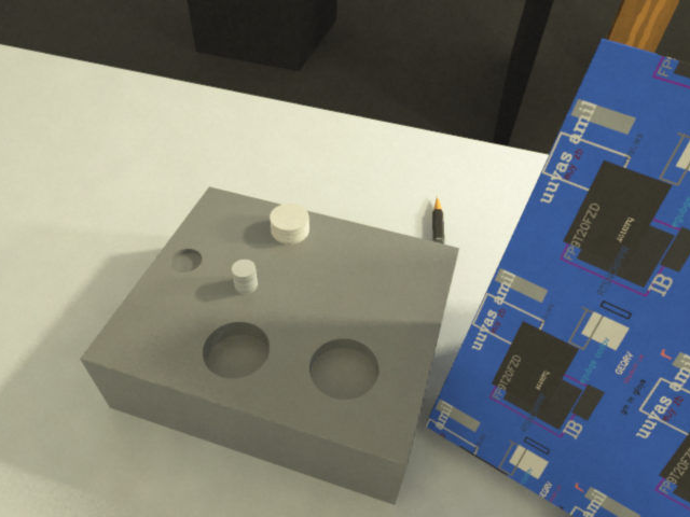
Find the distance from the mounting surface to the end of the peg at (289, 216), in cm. 1.2 cm
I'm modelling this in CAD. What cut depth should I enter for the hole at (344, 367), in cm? 0.9 cm
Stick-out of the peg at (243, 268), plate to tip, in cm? 1.5 cm
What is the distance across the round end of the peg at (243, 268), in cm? 1.3 cm
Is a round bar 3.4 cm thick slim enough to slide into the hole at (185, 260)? no
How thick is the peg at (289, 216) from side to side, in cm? 2.4 cm
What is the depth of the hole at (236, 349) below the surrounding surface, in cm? 1.3 cm
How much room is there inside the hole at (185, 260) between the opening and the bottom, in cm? 0.4 cm
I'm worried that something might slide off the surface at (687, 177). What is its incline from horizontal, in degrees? 63 degrees
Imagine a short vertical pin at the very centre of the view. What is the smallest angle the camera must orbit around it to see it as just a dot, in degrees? 42 degrees
